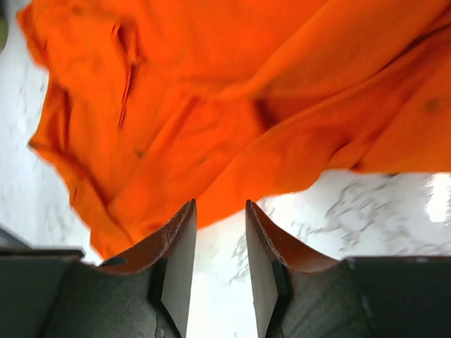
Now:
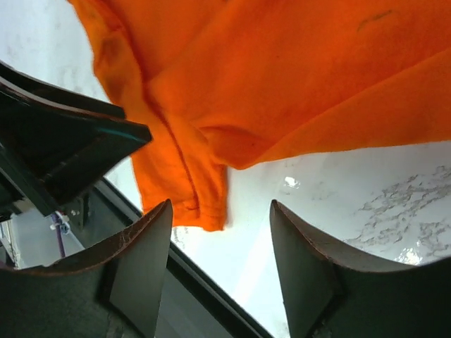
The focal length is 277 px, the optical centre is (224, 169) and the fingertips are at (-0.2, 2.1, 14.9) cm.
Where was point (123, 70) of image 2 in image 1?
[90, 201]
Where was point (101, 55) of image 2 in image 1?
[75, 194]
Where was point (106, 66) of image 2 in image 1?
[79, 200]
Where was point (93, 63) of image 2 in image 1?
[69, 199]
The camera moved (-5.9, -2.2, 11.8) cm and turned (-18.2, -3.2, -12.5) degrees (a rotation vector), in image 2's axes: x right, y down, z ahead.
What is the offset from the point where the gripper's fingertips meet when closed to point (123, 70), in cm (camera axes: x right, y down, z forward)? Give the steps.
In image 1: (90, 201)
Lens distortion: small, but there's too little parallax to triangulate reliably
Depth by eye ≈ 22.5 cm
Right of the camera ≈ -8.3 cm
Down from the camera ≈ -8.2 cm
Offset = (right, down, depth) - fingertips = (-8.3, -8.2, 22.5) - (-0.2, 2.1, 14.9) = (-8.1, -10.3, 7.6) cm
Between the fingers? no
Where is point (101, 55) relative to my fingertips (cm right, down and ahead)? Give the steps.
In image 1: (75, 194)
Lens distortion: small, but there's too little parallax to triangulate reliably
Depth by eye ≈ 23.2 cm
Right of the camera ≈ -10.4 cm
Down from the camera ≈ -9.7 cm
Offset = (right, down, depth) - fingertips = (-10.4, -9.7, 23.2) - (-0.2, 2.1, 14.9) = (-10.2, -11.8, 8.3) cm
Between the fingers? no
